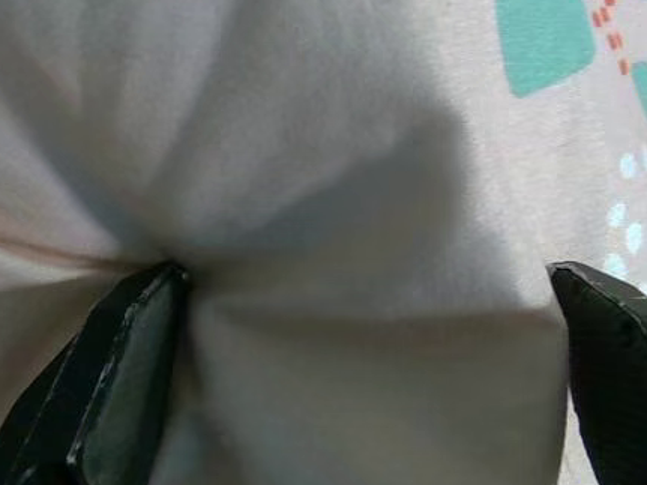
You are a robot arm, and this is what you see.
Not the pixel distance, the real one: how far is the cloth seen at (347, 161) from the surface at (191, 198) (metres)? 0.023 m
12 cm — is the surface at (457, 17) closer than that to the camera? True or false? true
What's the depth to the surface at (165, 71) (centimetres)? 7.6 cm
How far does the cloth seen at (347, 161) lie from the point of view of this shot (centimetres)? 8.3 cm
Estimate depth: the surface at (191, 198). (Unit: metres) 0.086 m
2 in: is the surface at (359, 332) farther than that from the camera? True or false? true
